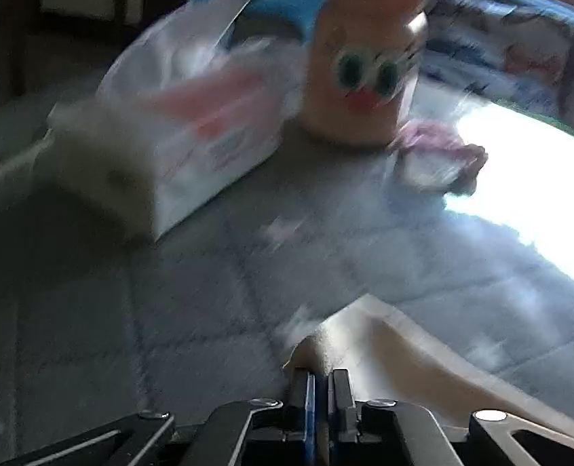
camera depth of point 312,270: 265 mm
point 465,59 camera distance: 1500 mm
the white tissue box seen at 175,140 range from camera: 250 mm
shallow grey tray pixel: no shallow grey tray visible
depth at the cream garment seen at 453,379: 185 mm
